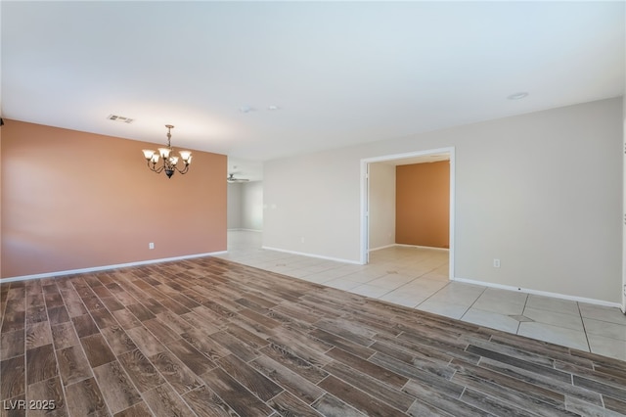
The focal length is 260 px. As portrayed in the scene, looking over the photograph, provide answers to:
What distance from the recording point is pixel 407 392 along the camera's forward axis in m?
1.78

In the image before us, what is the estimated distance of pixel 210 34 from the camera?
2078 mm

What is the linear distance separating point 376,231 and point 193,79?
6.11 meters

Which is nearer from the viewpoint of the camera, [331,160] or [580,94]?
[580,94]

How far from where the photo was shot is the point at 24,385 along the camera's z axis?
182cm

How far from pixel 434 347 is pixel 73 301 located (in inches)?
171

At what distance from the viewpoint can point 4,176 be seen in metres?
4.18

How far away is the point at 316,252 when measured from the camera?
21.4 ft

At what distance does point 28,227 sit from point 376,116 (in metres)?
5.95

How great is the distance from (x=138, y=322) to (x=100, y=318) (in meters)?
0.49

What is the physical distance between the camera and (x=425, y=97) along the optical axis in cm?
324

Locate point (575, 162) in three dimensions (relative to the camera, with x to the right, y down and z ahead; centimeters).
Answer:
(348, -60, 348)

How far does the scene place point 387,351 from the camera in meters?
2.26

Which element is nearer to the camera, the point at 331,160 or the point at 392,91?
the point at 392,91

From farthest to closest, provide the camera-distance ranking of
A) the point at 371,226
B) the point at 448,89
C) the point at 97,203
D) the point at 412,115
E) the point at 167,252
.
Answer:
the point at 371,226 → the point at 167,252 → the point at 97,203 → the point at 412,115 → the point at 448,89

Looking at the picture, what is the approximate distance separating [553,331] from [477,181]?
2.33 metres

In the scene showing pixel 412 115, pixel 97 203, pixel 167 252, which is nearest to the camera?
pixel 412 115

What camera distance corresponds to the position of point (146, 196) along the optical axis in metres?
5.65

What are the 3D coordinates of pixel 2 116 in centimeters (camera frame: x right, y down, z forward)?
(-483, -142, 409)

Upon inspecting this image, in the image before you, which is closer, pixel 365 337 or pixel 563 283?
pixel 365 337

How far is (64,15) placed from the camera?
6.19 feet

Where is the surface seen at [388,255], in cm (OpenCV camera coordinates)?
(193, 121, 671)

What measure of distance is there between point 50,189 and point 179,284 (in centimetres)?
290
